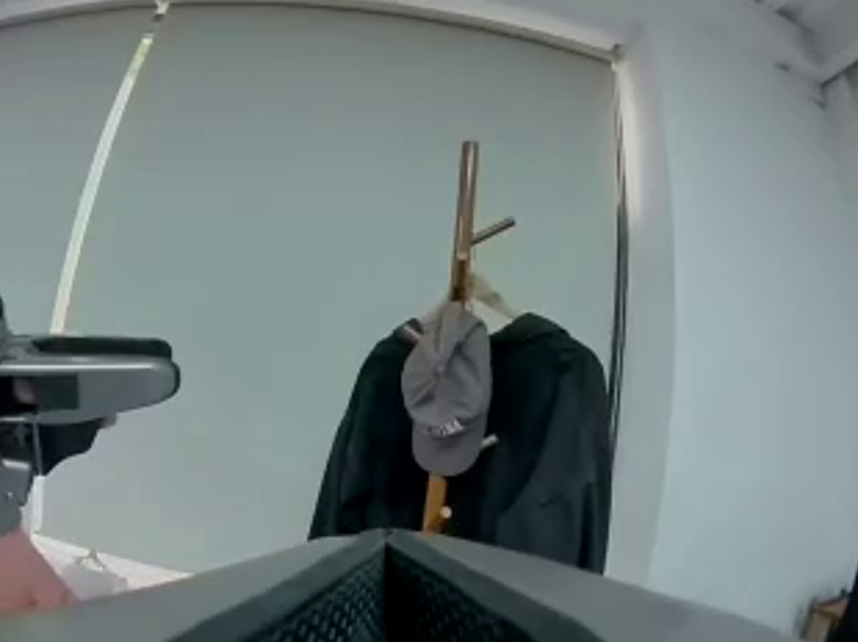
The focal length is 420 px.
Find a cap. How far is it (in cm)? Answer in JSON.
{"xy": [444, 391], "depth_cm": 61.9}
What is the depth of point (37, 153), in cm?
118.3
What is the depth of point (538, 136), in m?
1.31
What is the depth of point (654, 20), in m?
1.16
